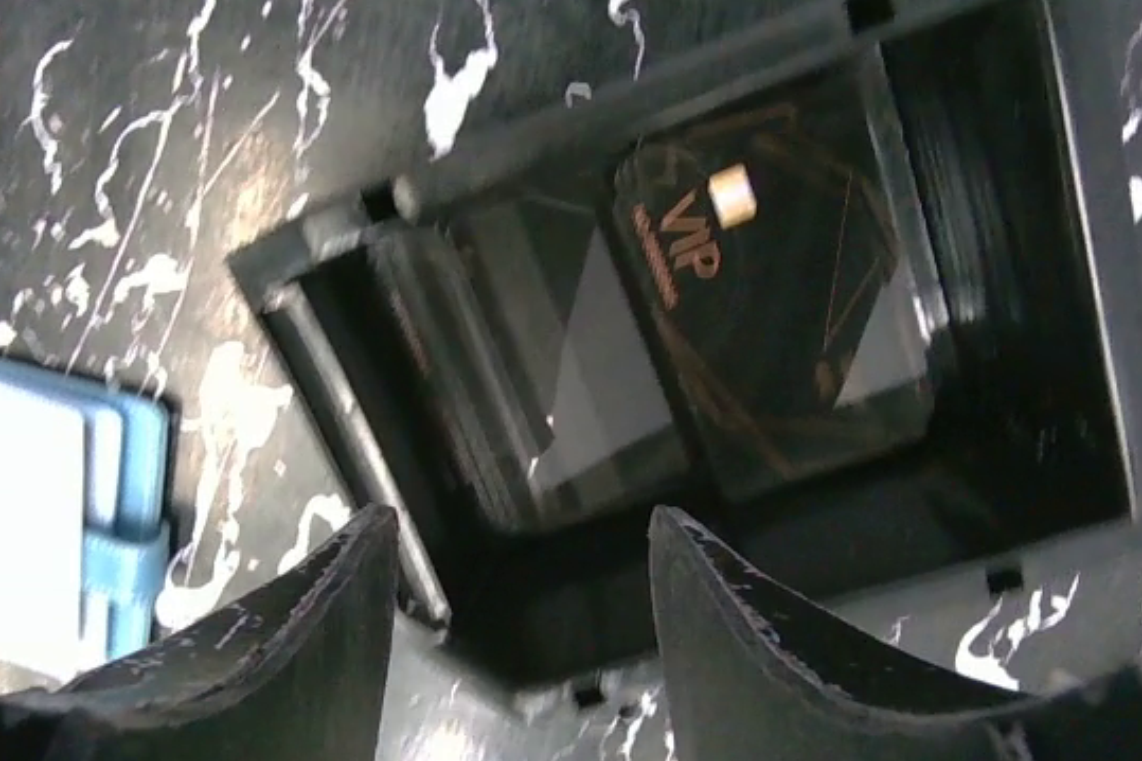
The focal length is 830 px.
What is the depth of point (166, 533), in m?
0.263
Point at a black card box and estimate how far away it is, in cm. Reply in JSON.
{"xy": [804, 291], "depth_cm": 22.4}
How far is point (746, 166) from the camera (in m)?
0.216
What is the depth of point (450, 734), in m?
0.287
